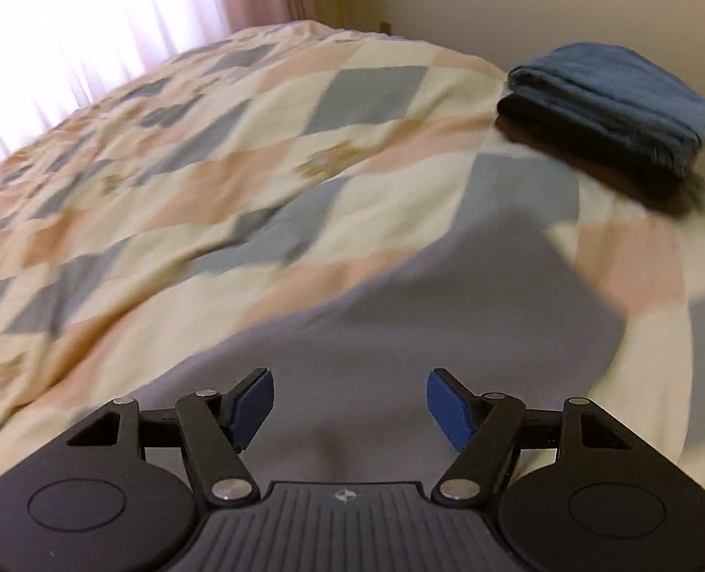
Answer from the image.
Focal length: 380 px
What's the distance to the spot at [453, 332] from the camera position in m?
0.237 m
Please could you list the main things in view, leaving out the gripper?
Checked bedding, grey cloth, folded clothes, pale curtain, wall.
Can you measure the spot at [453, 332] to the point at [69, 504] in m?
0.224 m
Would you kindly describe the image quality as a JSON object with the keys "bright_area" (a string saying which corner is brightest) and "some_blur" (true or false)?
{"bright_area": "upper left", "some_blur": true}
What's the camera's distance to the point at [421, 423] in m?
0.208 m
depth check: the point at [69, 504] vs the point at [529, 340], which is farther
The point at [529, 340]
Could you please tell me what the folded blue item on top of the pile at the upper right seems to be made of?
It seems to be made of denim or a similar woven fabric.
